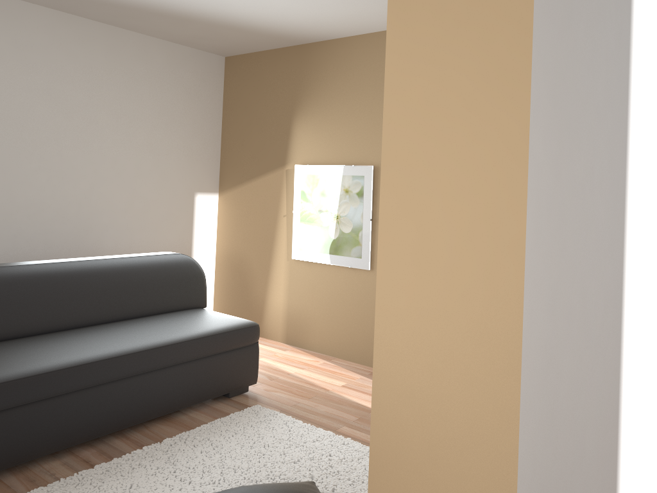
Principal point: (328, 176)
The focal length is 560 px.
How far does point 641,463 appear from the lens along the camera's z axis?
1609 mm

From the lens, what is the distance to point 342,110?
4.65 metres

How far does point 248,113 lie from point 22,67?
1.93 meters

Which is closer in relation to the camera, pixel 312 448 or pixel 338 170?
pixel 312 448

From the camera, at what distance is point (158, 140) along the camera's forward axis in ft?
16.4

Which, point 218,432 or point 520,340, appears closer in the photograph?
point 520,340

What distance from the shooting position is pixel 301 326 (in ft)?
15.8

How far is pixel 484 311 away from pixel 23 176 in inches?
161

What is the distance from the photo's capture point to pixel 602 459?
122cm

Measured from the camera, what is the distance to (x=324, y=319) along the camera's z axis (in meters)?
4.67

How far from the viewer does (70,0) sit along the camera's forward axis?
4.03 metres

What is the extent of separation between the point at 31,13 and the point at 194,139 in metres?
1.71

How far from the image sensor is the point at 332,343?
4.61 metres

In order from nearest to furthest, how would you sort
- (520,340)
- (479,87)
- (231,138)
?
1. (520,340)
2. (479,87)
3. (231,138)

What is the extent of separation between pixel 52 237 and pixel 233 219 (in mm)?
1636

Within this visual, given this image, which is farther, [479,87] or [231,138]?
[231,138]

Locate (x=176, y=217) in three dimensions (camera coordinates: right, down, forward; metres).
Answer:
(-1.39, 0.37, 5.17)

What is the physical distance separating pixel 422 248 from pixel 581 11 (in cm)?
53

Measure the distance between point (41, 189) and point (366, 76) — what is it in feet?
8.61

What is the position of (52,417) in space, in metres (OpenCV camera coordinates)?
(-1.30, 1.14, 2.67)

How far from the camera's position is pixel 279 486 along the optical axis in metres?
2.19

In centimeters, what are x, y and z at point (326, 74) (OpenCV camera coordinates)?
(-2, -87, 478)

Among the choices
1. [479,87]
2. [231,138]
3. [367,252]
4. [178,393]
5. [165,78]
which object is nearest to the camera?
[479,87]
